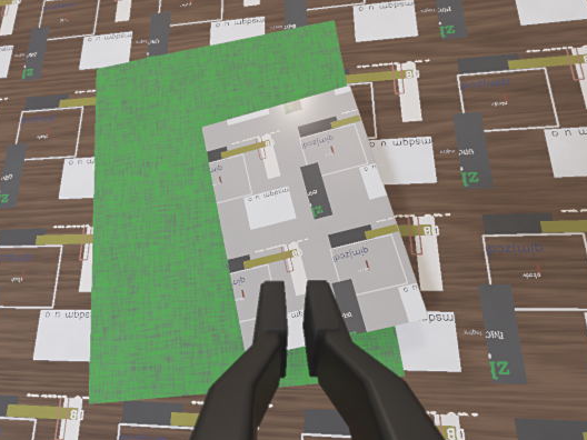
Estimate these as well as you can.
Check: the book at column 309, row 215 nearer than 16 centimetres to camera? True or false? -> False.
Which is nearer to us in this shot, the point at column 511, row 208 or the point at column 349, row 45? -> point at column 511, row 208
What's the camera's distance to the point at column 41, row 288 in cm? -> 28.6
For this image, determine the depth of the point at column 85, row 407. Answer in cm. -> 25.5
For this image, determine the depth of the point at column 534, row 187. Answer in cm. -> 28.7
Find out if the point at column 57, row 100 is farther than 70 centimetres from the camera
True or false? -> False.
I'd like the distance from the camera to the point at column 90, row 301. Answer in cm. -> 28.0
